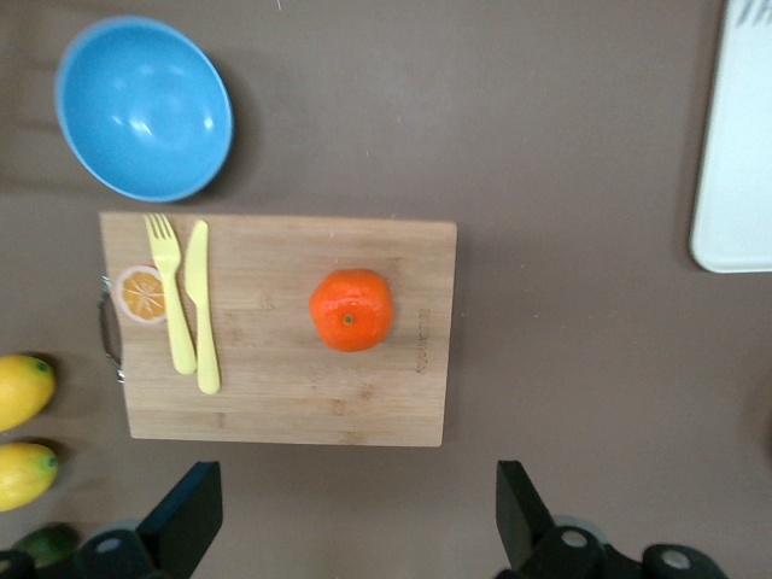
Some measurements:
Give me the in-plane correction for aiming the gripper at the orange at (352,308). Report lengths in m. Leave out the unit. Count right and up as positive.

(-0.021, +0.031)

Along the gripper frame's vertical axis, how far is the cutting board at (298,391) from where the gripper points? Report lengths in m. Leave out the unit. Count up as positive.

-0.064

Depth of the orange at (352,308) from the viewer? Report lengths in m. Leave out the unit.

0.392

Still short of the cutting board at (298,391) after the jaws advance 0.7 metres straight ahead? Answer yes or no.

No.

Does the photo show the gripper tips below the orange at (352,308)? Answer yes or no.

Yes.

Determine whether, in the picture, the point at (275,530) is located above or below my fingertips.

Below.

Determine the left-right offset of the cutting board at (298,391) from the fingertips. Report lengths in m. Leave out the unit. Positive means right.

-0.083

